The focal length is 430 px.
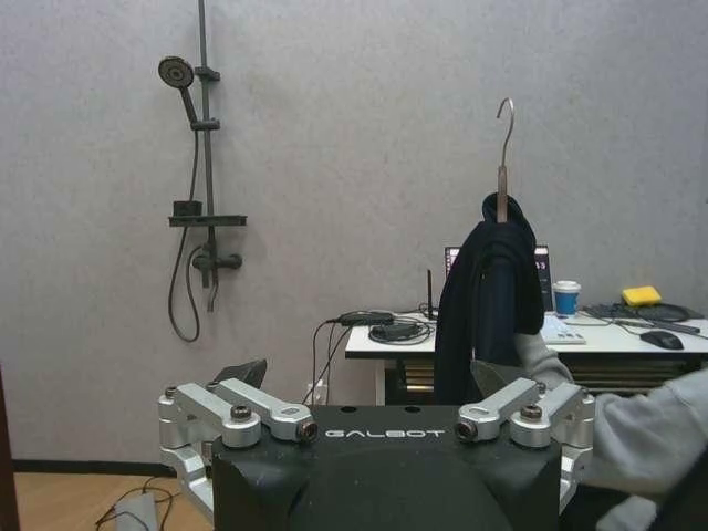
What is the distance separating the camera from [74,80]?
1.74 metres

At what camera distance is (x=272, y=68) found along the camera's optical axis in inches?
65.57

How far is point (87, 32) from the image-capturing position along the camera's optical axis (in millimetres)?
1711

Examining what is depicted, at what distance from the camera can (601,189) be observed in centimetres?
160.9

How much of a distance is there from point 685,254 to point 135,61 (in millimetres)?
2250

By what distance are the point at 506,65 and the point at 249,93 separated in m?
0.98

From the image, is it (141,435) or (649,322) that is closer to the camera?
(649,322)

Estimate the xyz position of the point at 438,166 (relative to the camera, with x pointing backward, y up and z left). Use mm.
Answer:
(-1653, 390, -341)

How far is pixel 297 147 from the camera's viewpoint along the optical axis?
5.553ft

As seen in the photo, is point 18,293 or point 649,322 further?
point 18,293

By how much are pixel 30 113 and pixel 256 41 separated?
0.99m

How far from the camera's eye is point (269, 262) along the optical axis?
5.759ft

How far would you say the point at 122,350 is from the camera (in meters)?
1.85

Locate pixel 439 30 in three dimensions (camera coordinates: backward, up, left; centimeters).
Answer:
(-159.4, 88.3, -33.6)

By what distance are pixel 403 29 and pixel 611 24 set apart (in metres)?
0.74

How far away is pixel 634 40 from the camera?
153.9cm
